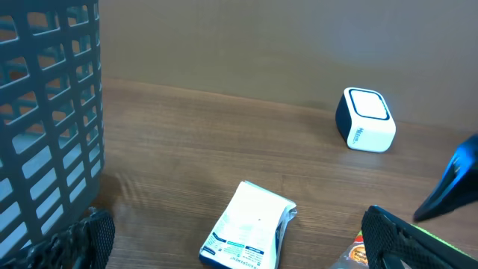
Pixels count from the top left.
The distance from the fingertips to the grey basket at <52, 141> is one hundred seventy-five millimetres.
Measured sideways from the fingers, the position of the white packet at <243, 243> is four millimetres right.
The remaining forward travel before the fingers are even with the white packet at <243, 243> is one hundred five millimetres.
